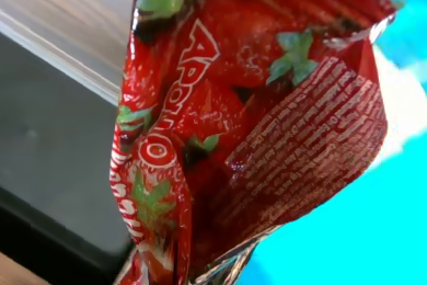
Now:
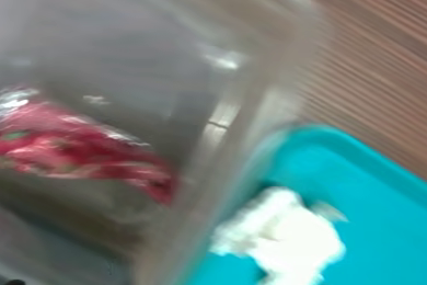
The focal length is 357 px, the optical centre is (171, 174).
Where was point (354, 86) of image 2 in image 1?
out of view
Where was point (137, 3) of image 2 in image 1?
out of view
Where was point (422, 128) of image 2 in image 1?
out of view
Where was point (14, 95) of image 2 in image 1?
out of view
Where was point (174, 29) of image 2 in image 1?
out of view
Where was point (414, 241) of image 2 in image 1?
out of view
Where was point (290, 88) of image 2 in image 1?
out of view
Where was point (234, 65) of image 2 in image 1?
out of view
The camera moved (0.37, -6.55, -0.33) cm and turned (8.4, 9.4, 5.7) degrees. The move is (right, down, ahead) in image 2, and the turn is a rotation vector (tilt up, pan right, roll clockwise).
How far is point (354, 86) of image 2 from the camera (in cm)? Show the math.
In image 1: out of view, so can't triangulate
Estimated depth: about 26.4 cm
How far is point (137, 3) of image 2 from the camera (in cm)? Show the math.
In image 1: out of view, so can't triangulate
Estimated depth: about 25.4 cm
